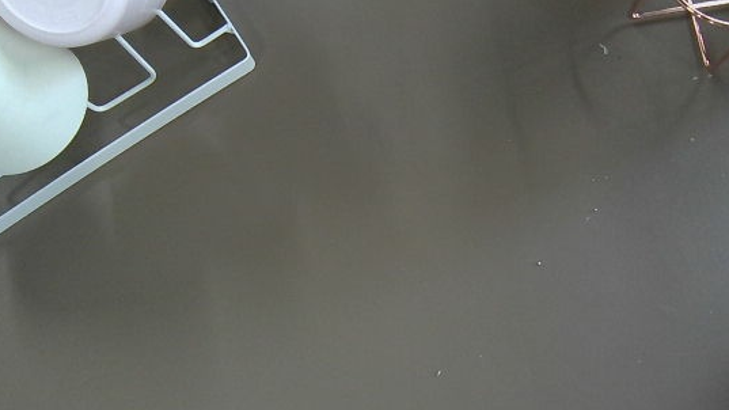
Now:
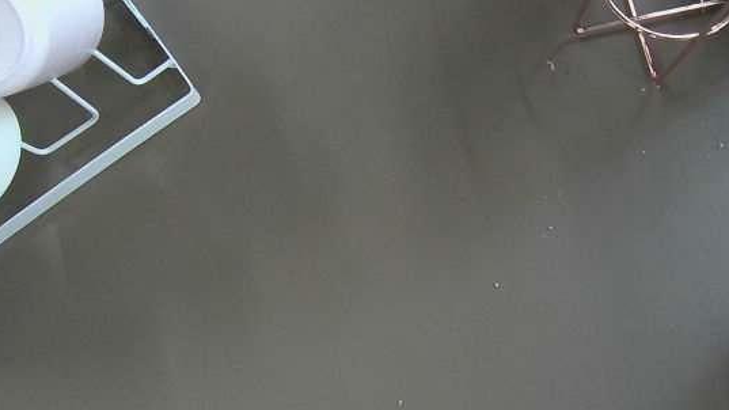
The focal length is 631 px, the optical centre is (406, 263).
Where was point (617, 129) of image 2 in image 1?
[666, 116]
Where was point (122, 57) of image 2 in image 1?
[183, 20]
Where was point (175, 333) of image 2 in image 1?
[221, 293]
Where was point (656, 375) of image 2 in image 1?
[693, 361]
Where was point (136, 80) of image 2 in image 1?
[194, 43]
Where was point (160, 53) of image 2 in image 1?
[218, 18]
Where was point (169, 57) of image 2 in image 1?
[226, 22]
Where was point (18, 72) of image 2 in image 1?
[97, 22]
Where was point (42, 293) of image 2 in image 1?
[93, 247]
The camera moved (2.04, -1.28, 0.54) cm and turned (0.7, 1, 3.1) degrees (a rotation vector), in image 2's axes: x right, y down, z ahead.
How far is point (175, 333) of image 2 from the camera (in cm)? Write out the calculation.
In image 1: (221, 293)
Lens distortion: small
With the camera's turn undone = (221, 293) rotated by (-0.7, -1, -3.1) degrees = (211, 311)
Disparity in x = 211 - 175 = 36 px
Pixels from centre = 211 - 406 = -195 px
Depth = (focal length * move right - pixels from centre * move ahead) / disparity = (631 * 2.04 - (-195) * 0.54) / 36 = (1287.24 - (-105.3)) / 36 = 1392.54 / 36 = 38.7 cm
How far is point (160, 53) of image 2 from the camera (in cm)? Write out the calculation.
In image 1: (218, 18)
Lens distortion: small
With the camera's turn undone = (218, 18) rotated by (-0.7, -1, -3.1) degrees = (194, 36)
Disparity in x = 194 - 160 = 34 px
Pixels from centre = 194 - 406 = -212 px
Depth = (focal length * move right - pixels from centre * move ahead) / disparity = (631 * 2.04 - (-212) * 0.54) / 34 = (1287.24 - (-114.48)) / 34 = 1401.72 / 34 = 41.2 cm
